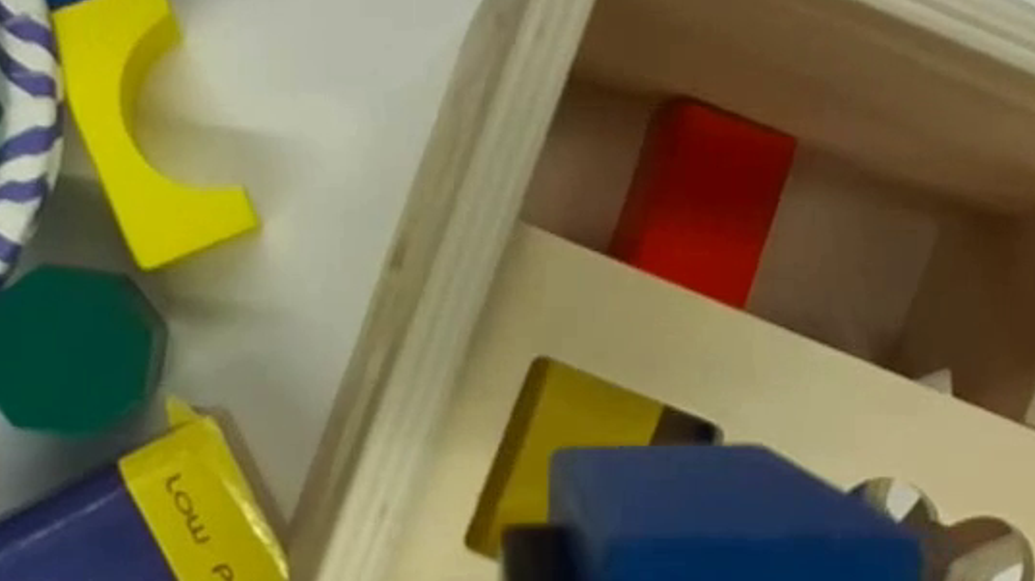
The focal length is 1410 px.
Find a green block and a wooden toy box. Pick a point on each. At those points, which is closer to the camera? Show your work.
Green block: at (74, 350), depth ≈ 30.6 cm
Wooden toy box: at (452, 249), depth ≈ 21.2 cm
Compare the depths: 21.2 < 30.6
Answer: wooden toy box
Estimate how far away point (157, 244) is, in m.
0.32
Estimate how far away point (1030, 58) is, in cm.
21.8
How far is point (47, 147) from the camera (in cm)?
30.5
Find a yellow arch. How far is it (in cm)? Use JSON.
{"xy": [141, 136], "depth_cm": 34.0}
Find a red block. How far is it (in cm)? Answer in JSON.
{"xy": [707, 201], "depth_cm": 31.2}
